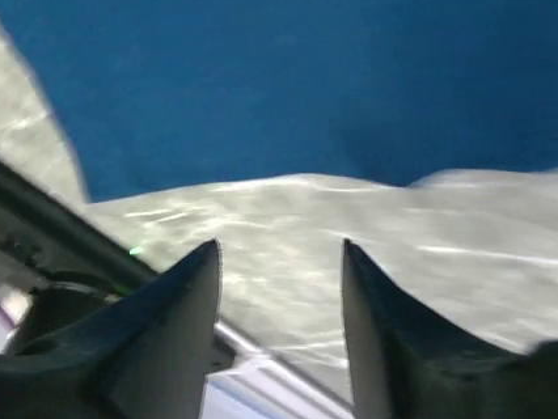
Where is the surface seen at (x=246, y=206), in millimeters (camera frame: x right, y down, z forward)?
(-15, -2, 246)

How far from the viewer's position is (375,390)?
77 millimetres

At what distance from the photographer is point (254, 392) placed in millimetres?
399

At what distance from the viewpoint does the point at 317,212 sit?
24.1cm

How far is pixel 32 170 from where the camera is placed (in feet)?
0.837

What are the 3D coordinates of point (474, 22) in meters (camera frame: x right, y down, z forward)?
(0.061, -0.058, 0.154)

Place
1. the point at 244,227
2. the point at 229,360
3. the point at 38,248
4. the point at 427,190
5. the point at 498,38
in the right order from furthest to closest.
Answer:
the point at 229,360 → the point at 38,248 → the point at 244,227 → the point at 427,190 → the point at 498,38

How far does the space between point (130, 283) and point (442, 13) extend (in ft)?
0.750

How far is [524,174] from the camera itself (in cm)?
20.3

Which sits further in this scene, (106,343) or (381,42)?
(381,42)

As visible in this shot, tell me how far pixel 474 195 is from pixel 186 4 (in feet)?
0.452

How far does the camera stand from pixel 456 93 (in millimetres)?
175

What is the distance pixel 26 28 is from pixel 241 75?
0.083 metres

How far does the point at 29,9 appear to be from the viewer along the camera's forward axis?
0.186 metres

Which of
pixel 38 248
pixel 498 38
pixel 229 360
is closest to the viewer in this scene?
pixel 498 38

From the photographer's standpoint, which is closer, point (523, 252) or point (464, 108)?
point (464, 108)

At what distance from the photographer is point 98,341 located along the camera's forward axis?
0.265 ft

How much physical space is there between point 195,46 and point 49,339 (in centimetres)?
12.9

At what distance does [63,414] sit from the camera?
53 millimetres

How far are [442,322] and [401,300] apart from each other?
0.011m

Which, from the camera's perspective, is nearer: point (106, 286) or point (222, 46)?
point (222, 46)

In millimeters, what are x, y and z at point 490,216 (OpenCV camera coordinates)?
(93, 3, 223)

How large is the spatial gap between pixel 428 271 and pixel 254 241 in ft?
0.294
